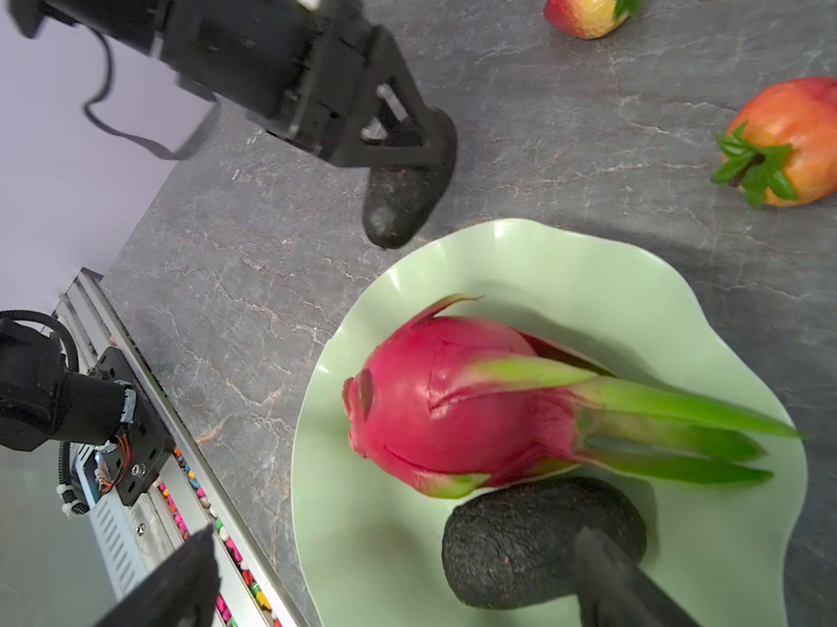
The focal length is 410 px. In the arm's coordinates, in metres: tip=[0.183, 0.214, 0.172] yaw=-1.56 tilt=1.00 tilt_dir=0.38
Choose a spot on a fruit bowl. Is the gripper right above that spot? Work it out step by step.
Fruit bowl: at (587, 292)
Spot straight below the gripper: (515, 539)
Offset right in the picture ≈ 0.050 m
Offset up in the picture ≈ 0.106 m
Picture right, in the arm's axes = (cos(yaw), sin(yaw)) = (cos(-1.56), sin(-1.56)) = (0.011, -1.000)
Picture up, in the arm's axes = (-sin(yaw), cos(yaw)) = (1.000, 0.011)
Move = offset right * picture right + offset up * picture up = 0.050 * (0.011, -1.000) + 0.106 * (1.000, 0.011) = (0.107, -0.049) m
Target = tip + move = (0.183, 0.214) + (0.107, -0.049) = (0.290, 0.165) m
Length of the move = sqrt(0.107^2 + (-0.049)^2) = 0.118 m
Lined up (within 0.02 m)? 0.118 >= 0.02, so no
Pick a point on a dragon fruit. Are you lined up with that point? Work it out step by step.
Dragon fruit: at (477, 404)
Spot straight below the gripper: (515, 539)
Offset right in the picture ≈ 0.000 m
Offset up in the picture ≈ 0.050 m
Picture right, in the arm's axes = (cos(yaw), sin(yaw)) = (cos(-1.56), sin(-1.56)) = (0.011, -1.000)
Picture up, in the arm's axes = (-sin(yaw), cos(yaw)) = (1.000, 0.011)
Move = offset right * picture right + offset up * picture up = 0.000 * (0.011, -1.000) + 0.050 * (1.000, 0.011) = (0.050, 0.001) m
Target = tip + move = (0.183, 0.214) + (0.050, 0.001) = (0.233, 0.215) m
Length of the move = sqrt(0.050^2 + 0.001^2) = 0.050 m
Lined up (within 0.02 m)? 0.050 >= 0.02, so no
